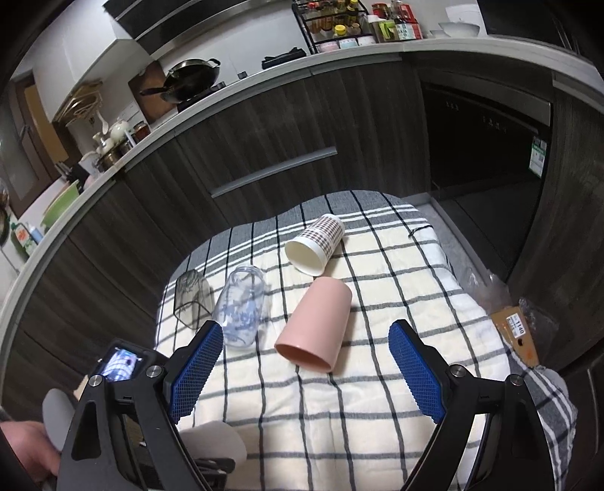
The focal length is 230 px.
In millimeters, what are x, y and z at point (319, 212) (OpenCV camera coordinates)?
(31, -104, 500)

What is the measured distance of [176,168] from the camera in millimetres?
864

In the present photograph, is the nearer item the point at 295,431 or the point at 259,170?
the point at 295,431

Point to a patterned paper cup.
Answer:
(315, 243)

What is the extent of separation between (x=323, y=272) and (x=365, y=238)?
0.104 metres

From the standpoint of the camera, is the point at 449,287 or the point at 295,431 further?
the point at 449,287

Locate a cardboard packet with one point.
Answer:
[515,334]

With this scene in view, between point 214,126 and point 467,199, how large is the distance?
993 mm

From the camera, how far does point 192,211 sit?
3.409 feet

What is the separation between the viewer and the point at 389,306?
0.994 ft

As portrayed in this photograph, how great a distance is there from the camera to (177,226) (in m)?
1.088

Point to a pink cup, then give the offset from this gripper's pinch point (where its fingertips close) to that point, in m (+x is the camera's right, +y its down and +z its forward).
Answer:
(315, 328), offset (0.010, 0.038, 0.115)

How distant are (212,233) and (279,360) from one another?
99.5 centimetres

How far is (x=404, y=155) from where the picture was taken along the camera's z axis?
2.896 ft

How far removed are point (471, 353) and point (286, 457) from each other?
255 mm

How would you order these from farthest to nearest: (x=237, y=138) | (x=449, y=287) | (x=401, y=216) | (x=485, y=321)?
1. (x=237, y=138)
2. (x=401, y=216)
3. (x=449, y=287)
4. (x=485, y=321)

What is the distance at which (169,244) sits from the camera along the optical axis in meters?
1.147

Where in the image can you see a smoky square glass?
(190, 298)

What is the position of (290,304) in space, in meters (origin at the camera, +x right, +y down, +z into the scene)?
(-0.023, 0.070, 0.363)

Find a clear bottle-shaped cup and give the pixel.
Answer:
(243,306)

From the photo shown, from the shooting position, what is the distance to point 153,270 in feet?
3.222

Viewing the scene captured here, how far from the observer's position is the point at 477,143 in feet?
1.571
